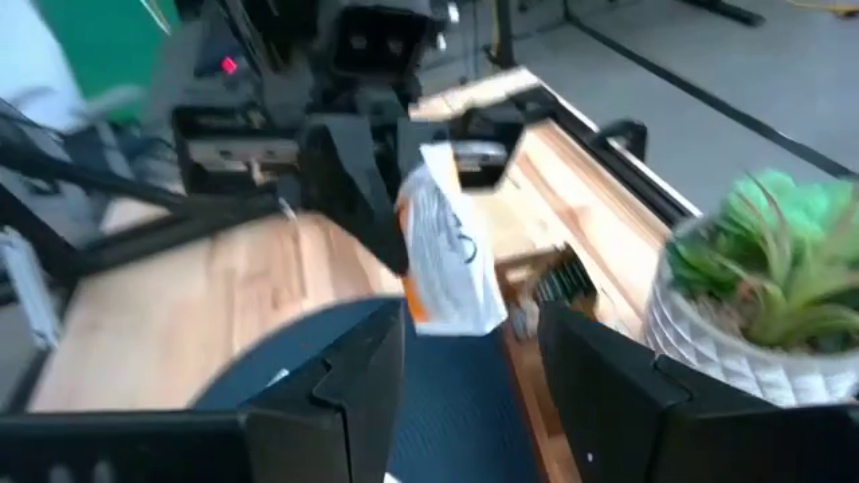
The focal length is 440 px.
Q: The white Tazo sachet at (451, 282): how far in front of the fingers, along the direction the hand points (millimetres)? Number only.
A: 44
